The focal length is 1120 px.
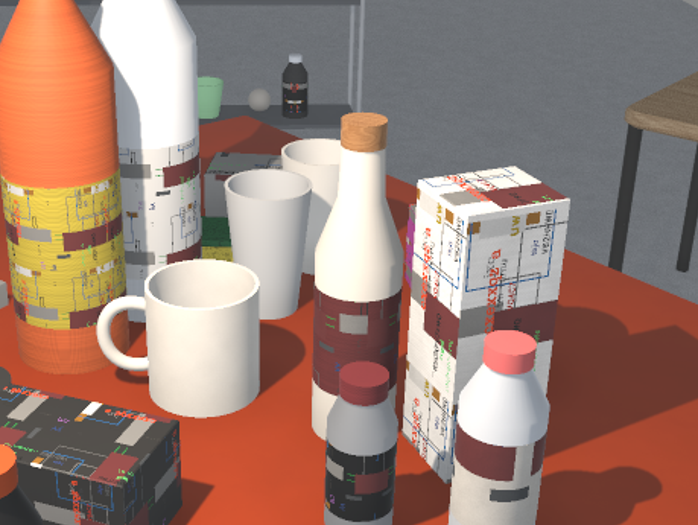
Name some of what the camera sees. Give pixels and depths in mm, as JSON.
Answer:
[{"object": "cup", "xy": [269, 233], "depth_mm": 912}, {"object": "box", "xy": [84, 472], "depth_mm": 639}, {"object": "bottle", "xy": [356, 270], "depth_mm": 729}]

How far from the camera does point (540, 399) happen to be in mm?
660

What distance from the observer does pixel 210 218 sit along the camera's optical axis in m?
1.082

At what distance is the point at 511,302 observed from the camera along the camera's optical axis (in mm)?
711

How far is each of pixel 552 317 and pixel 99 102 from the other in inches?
13.77

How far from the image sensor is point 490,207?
26.78 inches

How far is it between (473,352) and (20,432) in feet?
0.936

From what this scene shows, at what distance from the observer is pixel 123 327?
0.884 metres

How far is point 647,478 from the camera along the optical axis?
2.516 feet

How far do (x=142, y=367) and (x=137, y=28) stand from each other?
0.844ft

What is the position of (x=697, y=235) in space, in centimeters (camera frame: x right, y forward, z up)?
(83.8, 271.7, 6.6)

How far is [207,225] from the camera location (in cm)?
106.5

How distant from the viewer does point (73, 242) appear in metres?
0.818

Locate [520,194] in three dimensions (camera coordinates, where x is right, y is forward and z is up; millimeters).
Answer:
(107, 702, 43)
